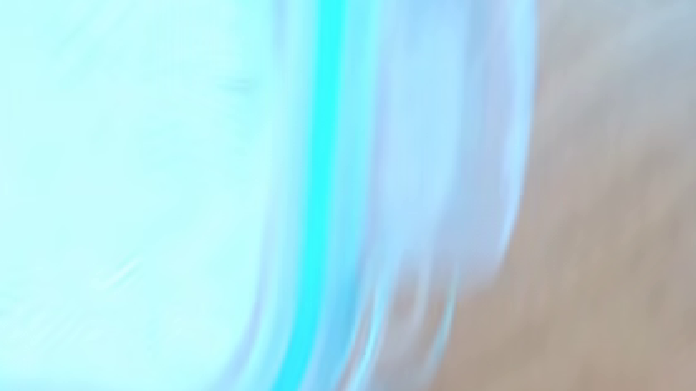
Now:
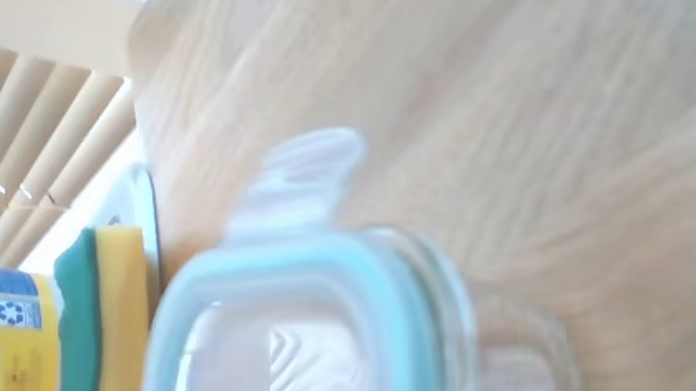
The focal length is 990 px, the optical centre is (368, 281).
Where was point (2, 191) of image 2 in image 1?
out of view
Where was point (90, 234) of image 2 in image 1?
out of view
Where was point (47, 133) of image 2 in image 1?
out of view
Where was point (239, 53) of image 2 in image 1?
out of view
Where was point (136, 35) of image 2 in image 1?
out of view
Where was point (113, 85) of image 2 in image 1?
out of view
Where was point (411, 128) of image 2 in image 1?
out of view
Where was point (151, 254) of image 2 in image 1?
out of view
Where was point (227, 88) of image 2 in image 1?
out of view
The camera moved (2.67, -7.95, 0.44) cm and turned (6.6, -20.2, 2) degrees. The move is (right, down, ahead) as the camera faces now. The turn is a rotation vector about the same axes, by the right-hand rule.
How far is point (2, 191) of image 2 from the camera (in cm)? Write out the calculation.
In image 1: out of view, so can't triangulate
Depth by eye ≈ 70.4 cm
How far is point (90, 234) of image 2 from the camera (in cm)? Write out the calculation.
In image 1: out of view, so can't triangulate
Depth by eye ≈ 41.3 cm
